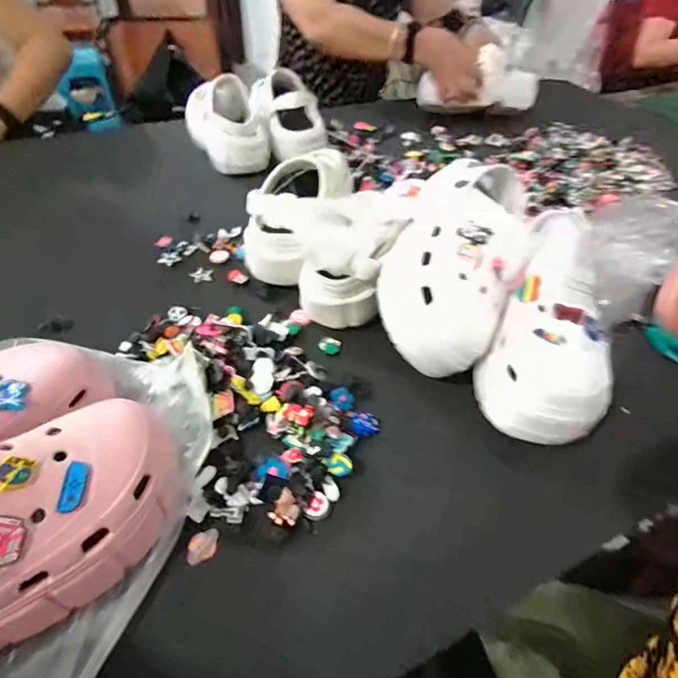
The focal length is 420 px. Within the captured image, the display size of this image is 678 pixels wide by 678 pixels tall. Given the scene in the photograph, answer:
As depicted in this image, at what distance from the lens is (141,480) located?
293mm

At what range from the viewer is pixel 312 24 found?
1025 mm

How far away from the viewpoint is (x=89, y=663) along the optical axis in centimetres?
26.8

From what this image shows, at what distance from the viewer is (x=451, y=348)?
0.406 metres

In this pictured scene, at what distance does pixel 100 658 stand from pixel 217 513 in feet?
0.373

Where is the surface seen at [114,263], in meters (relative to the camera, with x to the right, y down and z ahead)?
(-0.447, -0.150, 0.827)

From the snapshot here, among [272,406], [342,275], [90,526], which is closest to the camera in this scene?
[90,526]

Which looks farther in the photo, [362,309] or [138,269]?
[138,269]

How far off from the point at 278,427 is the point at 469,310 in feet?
0.701

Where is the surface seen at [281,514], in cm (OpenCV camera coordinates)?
(-4.7, 14.4, 34.0)

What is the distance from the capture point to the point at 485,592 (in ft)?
1.151

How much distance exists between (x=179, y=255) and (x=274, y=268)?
16.0cm

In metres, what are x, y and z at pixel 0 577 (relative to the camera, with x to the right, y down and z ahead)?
(-0.198, 0.139, 0.238)

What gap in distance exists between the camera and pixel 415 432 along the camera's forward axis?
417 mm

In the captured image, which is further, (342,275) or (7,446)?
(342,275)

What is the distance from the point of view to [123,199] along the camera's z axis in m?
0.794

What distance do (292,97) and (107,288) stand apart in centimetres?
51.0

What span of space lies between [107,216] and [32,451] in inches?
24.80

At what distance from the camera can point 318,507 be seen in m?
0.353

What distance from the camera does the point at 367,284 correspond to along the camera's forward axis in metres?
0.457

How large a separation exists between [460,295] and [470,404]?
0.360 ft

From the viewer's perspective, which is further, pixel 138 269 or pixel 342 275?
pixel 138 269

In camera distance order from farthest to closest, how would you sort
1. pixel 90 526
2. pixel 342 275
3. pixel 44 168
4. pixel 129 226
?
1. pixel 129 226
2. pixel 44 168
3. pixel 342 275
4. pixel 90 526
